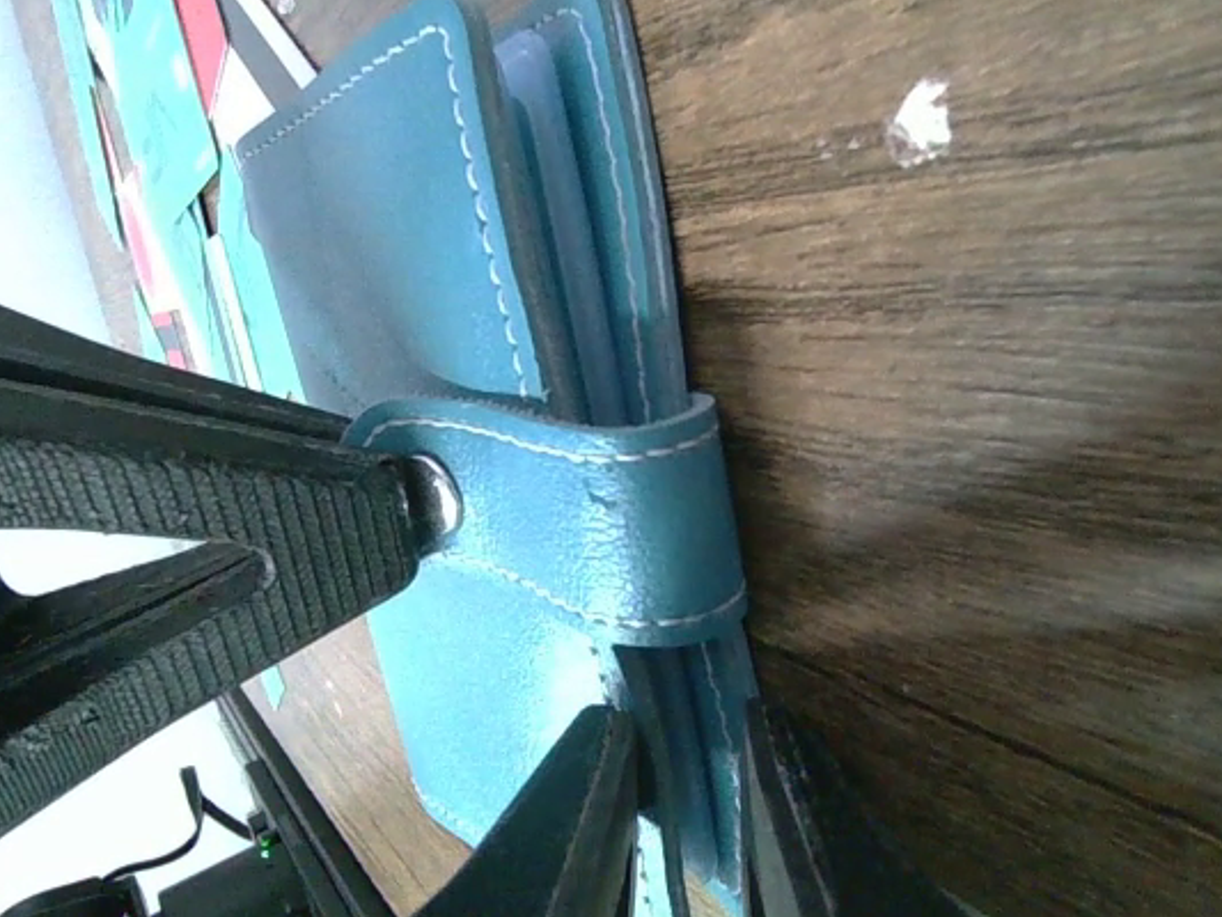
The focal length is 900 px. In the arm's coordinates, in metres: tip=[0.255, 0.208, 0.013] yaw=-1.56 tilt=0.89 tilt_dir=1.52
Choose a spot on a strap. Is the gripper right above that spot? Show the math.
Strap: at (592, 516)
Spot straight below the gripper: (693, 758)
Error right in the picture ≈ -0.005 m
Error up in the picture ≈ 0.030 m
Picture right, in the arm's axes = (cos(yaw), sin(yaw)) = (cos(-1.56), sin(-1.56)) = (0.011, -1.000)
Picture up, in the arm's axes = (-sin(yaw), cos(yaw)) = (1.000, 0.011)
Move = error right × picture right + error up × picture up = -0.005 × (0.011, -1.000) + 0.030 × (1.000, 0.011) = (0.030, 0.005) m
Goal = tip + move = (0.255, 0.208) + (0.030, 0.005) = (0.285, 0.213) m
Distance to move = √(0.030² + 0.005²) = 0.030 m
Lined up (within 0.02 m)? 0.030 ≥ 0.02, so no
